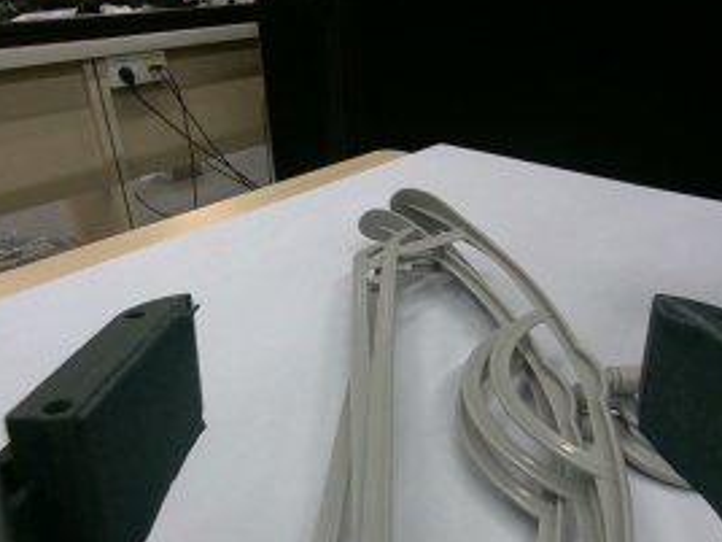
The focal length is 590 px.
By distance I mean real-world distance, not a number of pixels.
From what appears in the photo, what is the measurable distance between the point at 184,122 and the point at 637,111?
127.0 centimetres

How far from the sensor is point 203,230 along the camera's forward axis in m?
0.529

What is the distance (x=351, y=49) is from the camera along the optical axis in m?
1.465

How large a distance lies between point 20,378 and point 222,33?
1601 mm

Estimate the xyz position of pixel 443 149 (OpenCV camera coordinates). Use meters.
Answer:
(0.102, -0.150, 0.730)

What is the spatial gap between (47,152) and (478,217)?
1391mm

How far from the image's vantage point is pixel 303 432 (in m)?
0.292

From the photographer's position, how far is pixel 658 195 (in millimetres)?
561

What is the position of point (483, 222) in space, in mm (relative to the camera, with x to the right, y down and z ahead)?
(110, -43, 522)

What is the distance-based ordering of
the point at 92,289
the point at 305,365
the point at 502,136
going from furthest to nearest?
the point at 502,136 → the point at 92,289 → the point at 305,365

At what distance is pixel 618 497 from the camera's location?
224mm

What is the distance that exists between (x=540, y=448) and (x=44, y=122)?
1.594 metres

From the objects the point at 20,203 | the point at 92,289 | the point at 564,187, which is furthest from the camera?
the point at 20,203

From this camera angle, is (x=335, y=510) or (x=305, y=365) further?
(x=305, y=365)

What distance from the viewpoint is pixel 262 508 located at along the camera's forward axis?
0.251 meters

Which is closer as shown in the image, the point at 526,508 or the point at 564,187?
the point at 526,508

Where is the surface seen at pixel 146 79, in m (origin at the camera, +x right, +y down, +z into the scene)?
(-0.598, -0.534, 1.654)

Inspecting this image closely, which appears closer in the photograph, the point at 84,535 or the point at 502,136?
the point at 84,535

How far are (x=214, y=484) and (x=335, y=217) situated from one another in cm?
31.9

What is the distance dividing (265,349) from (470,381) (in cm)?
13.1

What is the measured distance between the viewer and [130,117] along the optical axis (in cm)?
166.4

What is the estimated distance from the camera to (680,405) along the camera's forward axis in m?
0.091

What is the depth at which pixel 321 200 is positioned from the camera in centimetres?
58.4
